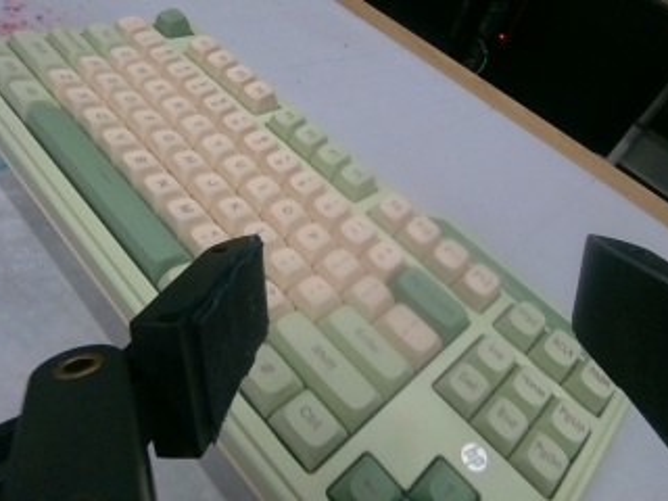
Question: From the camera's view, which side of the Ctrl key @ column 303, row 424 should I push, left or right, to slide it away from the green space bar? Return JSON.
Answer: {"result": "left"}

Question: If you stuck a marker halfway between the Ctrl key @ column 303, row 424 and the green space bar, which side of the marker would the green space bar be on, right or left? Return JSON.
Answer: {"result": "left"}

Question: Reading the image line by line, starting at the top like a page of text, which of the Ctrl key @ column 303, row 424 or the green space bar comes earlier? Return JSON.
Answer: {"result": "the green space bar"}

